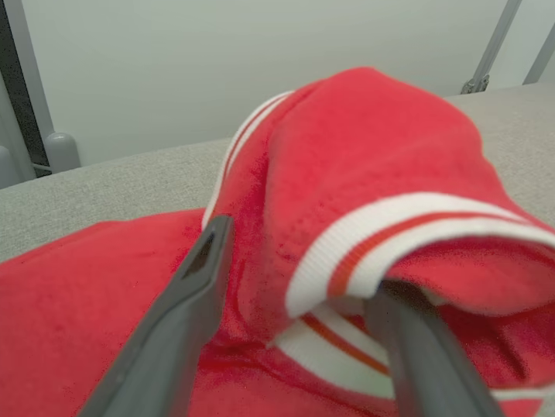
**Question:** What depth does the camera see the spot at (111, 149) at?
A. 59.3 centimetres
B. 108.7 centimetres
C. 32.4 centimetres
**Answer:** A. 59.3 centimetres

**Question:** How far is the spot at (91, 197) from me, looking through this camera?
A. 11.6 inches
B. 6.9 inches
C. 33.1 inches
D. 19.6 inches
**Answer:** A. 11.6 inches

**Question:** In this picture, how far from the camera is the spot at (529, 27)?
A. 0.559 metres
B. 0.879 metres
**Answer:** B. 0.879 metres

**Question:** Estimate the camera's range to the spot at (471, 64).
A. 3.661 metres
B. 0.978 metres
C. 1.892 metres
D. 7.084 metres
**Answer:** B. 0.978 metres

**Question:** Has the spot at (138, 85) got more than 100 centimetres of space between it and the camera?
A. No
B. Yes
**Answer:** A. No

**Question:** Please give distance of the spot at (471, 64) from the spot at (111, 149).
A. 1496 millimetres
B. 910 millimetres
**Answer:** B. 910 millimetres

